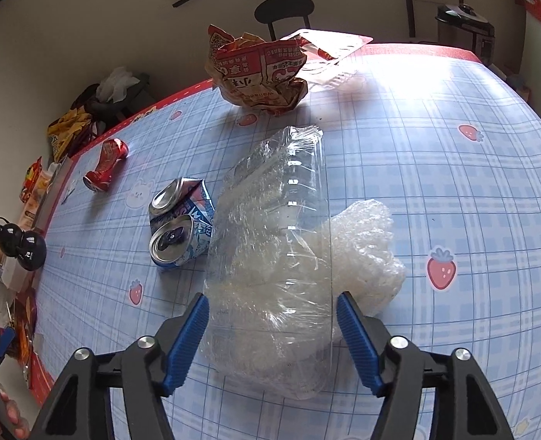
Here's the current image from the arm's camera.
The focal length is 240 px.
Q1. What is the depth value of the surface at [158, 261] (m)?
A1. Around 0.188 metres

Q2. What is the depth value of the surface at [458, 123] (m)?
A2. Around 0.179 metres

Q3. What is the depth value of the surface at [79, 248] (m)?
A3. Around 0.327 metres

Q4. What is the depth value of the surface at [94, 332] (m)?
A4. Around 0.229 metres

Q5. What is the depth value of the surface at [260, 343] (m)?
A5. Around 0.116 metres

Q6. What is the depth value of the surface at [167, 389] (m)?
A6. Around 0.055 metres

